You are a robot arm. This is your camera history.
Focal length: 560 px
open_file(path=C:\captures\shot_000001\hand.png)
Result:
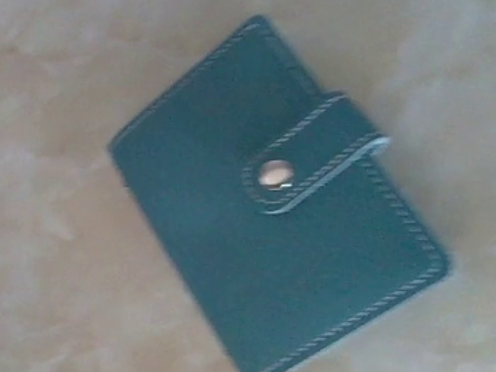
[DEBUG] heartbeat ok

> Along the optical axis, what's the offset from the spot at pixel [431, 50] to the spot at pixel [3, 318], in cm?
4.6cm behind.
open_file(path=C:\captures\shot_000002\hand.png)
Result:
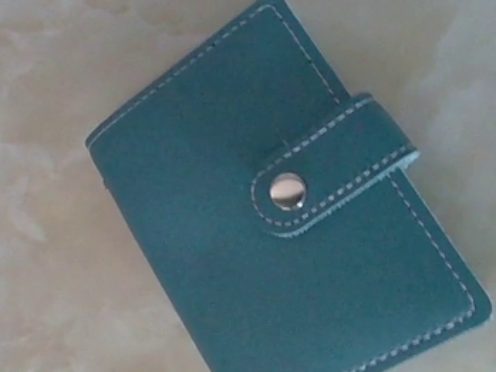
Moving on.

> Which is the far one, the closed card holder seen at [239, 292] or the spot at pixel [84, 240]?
The spot at pixel [84, 240], I'd say.
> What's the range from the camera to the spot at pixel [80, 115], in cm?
That's 19.7cm.
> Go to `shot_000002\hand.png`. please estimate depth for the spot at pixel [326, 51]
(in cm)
I'd say 17.4cm.
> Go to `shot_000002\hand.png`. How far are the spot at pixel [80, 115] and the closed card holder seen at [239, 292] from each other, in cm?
8.9cm or so.
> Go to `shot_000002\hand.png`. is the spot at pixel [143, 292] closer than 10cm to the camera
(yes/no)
no
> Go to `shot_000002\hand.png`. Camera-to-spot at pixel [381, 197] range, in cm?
14.8cm.
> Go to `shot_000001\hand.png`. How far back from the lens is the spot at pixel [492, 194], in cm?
Maybe 17.9cm.
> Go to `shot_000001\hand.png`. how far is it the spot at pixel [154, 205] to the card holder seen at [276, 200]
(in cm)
It's about 4.7cm.
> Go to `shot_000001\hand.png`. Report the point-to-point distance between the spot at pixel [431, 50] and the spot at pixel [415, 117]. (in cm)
2.2cm or so.
